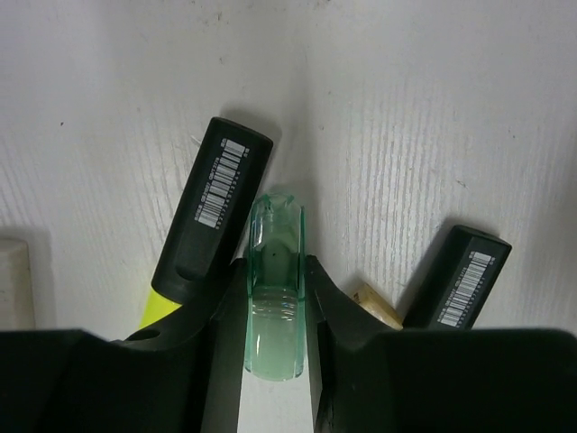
The z-distance from the camera to the point at (544,258) is 14.5 cm.
Between the point at (68,325) and the point at (544,258), the distance is 21.5 cm.
Looking through the camera, the point at (171,185) is about 14.2 cm away.
The range offset of the point at (70,308) beyond the point at (238,266) is 3.5 cm.
The point at (68,325) lies at roughly 16.9 cm from the camera.
From the viewpoint of this photo, the point at (190,114) is 13.2 cm away.
A string stretched from the point at (70,308) to the point at (399,244) would measure 15.2 cm.
The photo places the point at (399,244) at a depth of 14.6 cm.
